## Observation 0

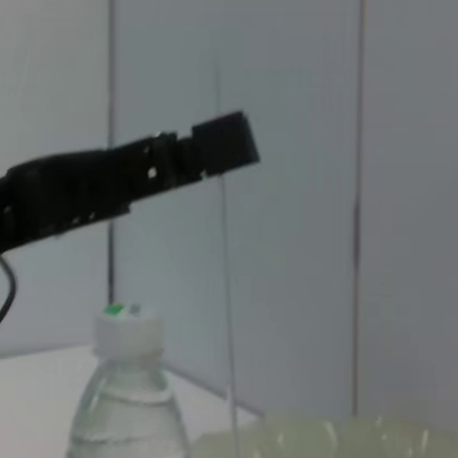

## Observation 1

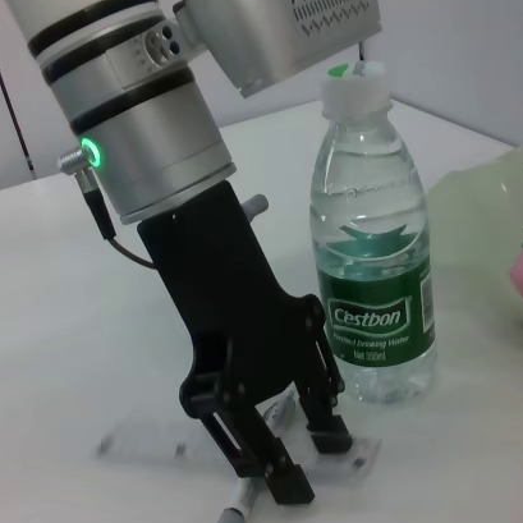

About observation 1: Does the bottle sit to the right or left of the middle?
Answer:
Right.
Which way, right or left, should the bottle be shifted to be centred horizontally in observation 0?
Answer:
Right.
